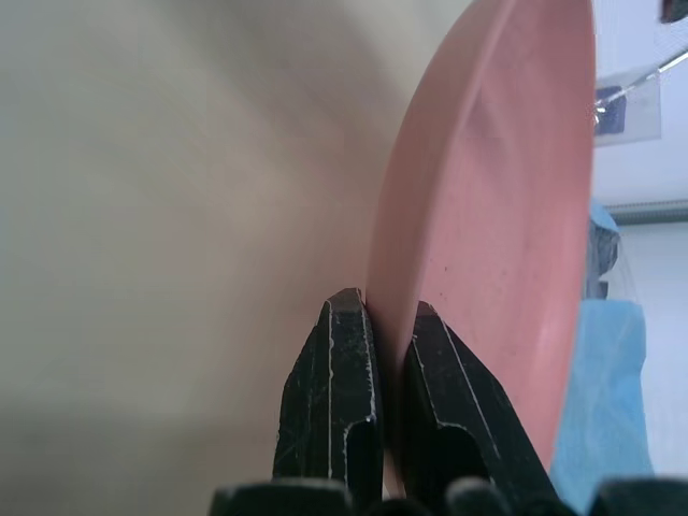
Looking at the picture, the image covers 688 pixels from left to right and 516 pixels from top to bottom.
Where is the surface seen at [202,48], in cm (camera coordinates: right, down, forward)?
(-3.8, -5.7, 11.5)

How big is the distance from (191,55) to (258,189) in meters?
0.04

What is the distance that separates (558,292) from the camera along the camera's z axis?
202mm

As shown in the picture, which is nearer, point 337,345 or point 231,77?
point 337,345

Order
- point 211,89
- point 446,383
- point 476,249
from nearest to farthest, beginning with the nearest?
point 446,383, point 211,89, point 476,249

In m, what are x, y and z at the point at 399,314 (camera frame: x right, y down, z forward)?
(0.010, 0.009, 0.071)

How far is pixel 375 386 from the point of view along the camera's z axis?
0.207ft

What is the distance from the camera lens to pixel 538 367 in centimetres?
20.0

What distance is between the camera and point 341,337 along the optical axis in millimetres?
71

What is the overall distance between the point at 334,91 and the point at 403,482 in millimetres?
141

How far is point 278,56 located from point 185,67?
3.9cm

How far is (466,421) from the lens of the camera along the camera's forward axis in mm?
60

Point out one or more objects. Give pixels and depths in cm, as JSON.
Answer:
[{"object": "pink plate", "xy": [484, 215], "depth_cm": 16.0}]

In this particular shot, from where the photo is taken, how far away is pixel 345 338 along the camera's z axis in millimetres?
71

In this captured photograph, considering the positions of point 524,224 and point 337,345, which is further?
point 524,224

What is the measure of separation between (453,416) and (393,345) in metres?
0.01

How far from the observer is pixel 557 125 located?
0.570 feet

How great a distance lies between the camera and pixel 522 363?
0.635 feet
